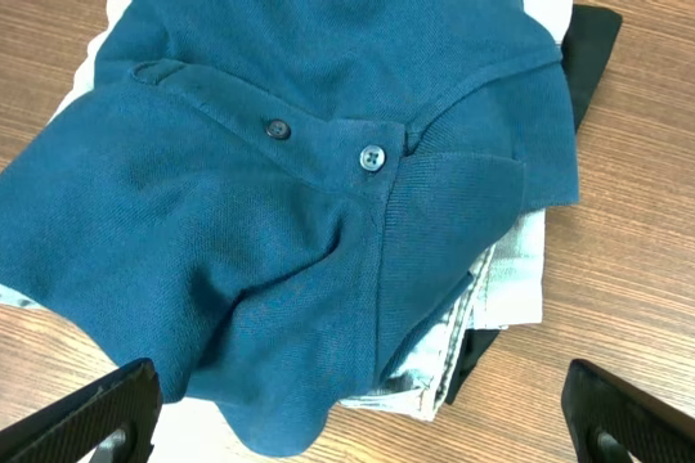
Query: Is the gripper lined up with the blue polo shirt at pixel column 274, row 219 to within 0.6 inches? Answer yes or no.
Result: No.
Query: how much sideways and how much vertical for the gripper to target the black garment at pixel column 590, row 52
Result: The sideways and vertical offset from the gripper's axis to the black garment at pixel column 590, row 52 is 5.2 inches to the right and 2.4 inches up.
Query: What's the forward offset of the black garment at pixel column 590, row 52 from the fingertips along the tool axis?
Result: Measured along the approach axis, the fingertips are short of the black garment at pixel column 590, row 52 by 7.6 inches.
